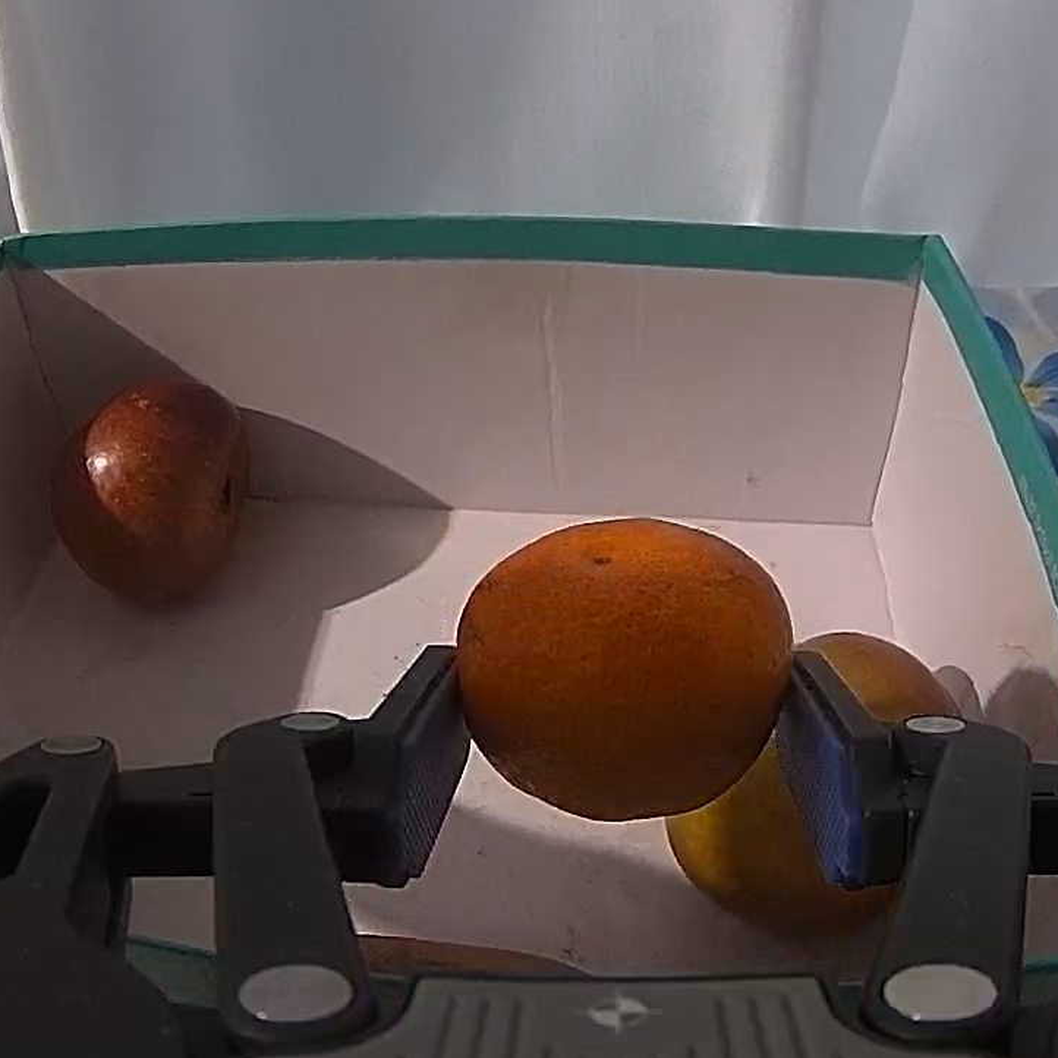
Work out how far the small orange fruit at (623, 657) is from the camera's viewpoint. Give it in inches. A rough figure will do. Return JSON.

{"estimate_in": 5}

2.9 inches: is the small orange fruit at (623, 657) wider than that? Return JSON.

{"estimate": false}

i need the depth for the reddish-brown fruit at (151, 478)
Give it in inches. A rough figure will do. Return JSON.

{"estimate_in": 11}

